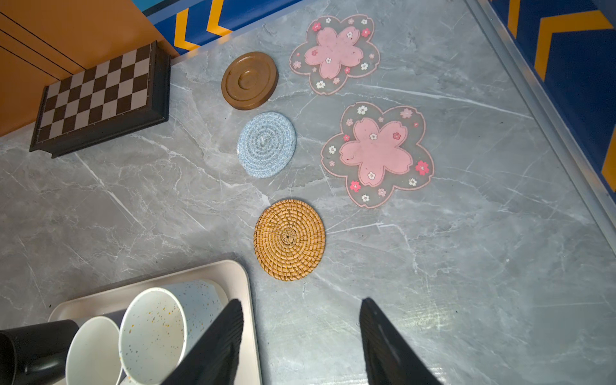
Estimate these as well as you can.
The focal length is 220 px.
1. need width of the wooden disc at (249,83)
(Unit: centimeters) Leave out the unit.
10.8
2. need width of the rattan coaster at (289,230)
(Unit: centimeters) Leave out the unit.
10.6
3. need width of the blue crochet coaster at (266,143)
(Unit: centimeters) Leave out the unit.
10.5
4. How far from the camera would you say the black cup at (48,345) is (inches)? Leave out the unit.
11.2
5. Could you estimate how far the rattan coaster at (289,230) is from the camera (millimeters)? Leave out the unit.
315
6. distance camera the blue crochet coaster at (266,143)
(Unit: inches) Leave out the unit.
14.1
